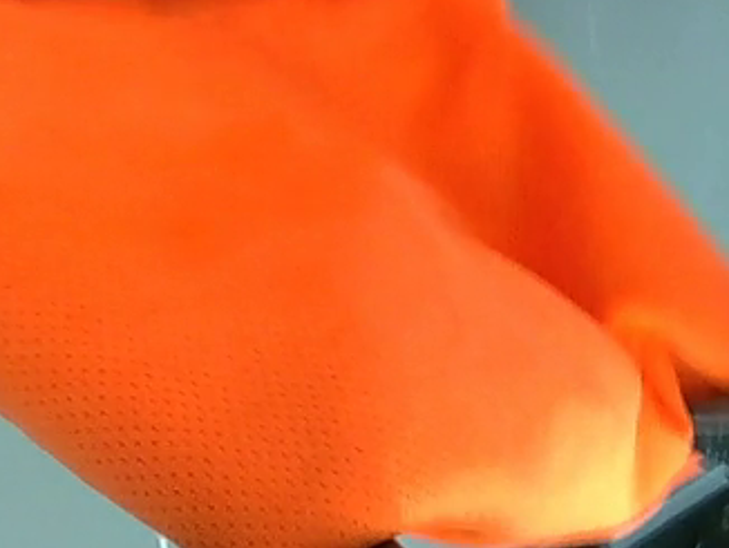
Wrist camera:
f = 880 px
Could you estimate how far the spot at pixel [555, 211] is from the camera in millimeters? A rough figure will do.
205

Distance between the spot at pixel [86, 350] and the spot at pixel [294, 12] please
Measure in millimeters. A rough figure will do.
133

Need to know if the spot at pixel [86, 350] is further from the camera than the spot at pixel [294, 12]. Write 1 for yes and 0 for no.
0

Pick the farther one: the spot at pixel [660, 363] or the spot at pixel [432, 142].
spot at pixel [432, 142]

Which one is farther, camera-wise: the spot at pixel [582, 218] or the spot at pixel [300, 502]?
spot at pixel [582, 218]

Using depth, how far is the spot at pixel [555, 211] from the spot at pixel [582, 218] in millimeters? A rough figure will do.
7

